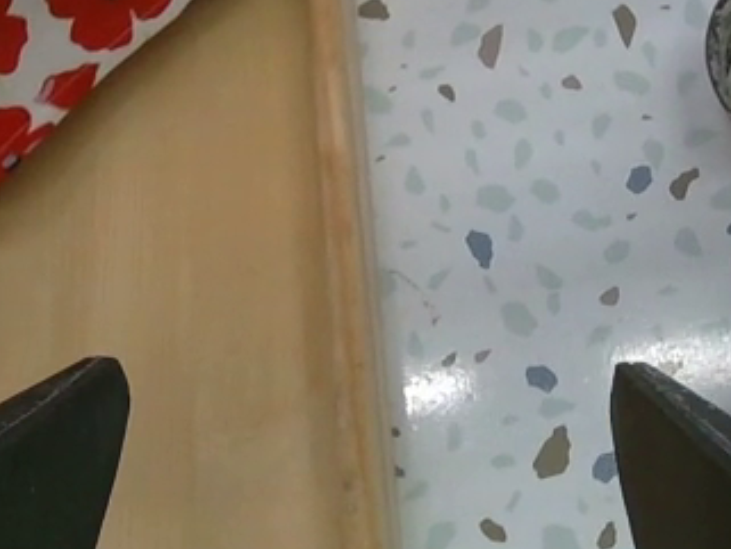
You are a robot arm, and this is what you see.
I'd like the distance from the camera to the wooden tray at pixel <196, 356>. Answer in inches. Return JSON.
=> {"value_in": 18.6}
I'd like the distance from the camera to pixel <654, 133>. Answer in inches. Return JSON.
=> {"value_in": 17.9}
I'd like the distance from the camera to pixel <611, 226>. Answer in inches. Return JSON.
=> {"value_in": 17.6}
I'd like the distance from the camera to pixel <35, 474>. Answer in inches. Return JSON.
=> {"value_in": 4.5}
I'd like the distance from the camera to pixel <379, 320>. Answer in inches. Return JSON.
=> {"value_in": 17.6}
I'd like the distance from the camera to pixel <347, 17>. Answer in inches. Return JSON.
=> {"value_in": 18.6}
